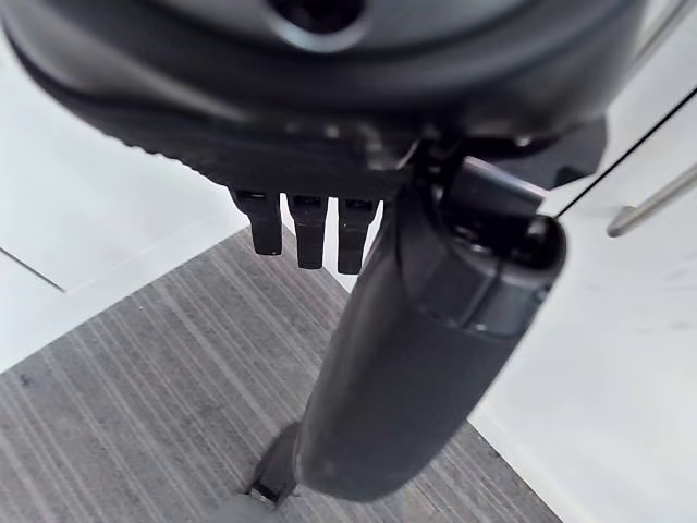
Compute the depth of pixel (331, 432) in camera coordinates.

73 millimeters

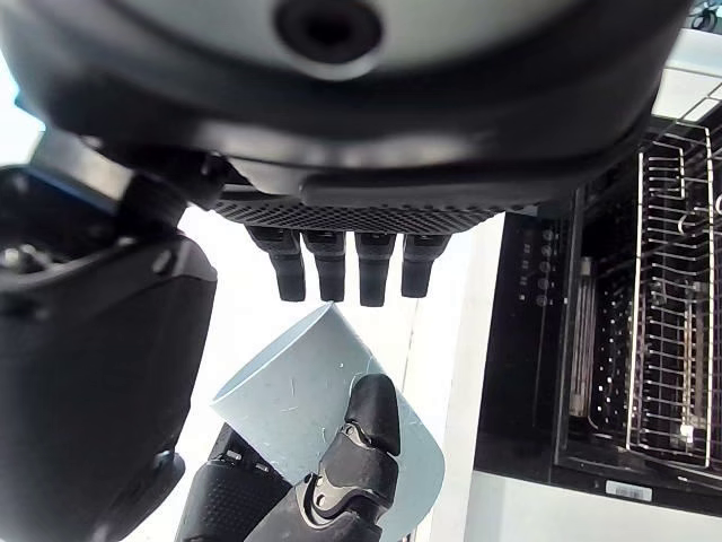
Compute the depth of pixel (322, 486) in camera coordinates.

139 millimeters

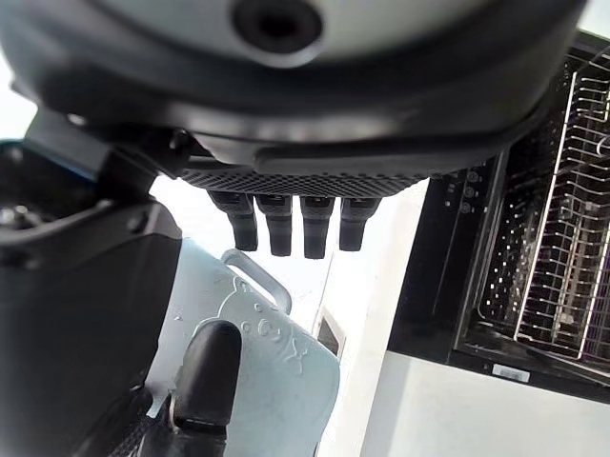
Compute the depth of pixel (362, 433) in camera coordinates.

417 millimeters

